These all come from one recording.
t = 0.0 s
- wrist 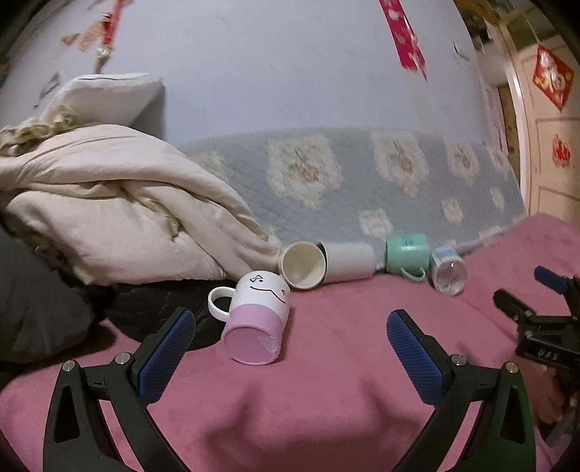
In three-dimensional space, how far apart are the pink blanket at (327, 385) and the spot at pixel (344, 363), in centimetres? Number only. 3.8
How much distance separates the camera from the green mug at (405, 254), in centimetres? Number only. 41.9
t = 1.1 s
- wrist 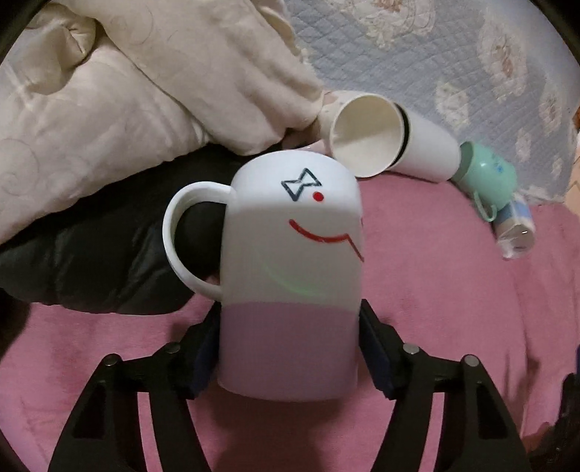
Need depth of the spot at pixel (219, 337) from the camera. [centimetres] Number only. 9.1
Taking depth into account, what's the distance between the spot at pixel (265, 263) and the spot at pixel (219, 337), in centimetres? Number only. 4.1
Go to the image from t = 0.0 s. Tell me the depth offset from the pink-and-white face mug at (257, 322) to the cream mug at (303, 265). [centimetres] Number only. 19.5
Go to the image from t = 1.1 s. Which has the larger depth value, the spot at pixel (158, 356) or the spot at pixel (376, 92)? spot at pixel (376, 92)
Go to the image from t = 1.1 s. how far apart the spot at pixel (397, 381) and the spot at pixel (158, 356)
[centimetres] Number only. 8.7
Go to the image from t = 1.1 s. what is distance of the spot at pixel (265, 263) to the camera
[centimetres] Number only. 8.4
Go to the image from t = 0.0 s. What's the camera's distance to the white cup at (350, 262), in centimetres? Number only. 41.3
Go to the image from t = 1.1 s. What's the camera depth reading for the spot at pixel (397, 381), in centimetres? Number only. 6.0
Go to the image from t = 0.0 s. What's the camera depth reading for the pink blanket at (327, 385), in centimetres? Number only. 18.8
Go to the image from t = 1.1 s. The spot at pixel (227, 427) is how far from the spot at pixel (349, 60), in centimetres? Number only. 41.0
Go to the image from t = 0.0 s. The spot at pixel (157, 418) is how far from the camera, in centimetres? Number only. 13.6
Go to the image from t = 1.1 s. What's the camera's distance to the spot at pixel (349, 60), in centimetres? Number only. 24.6
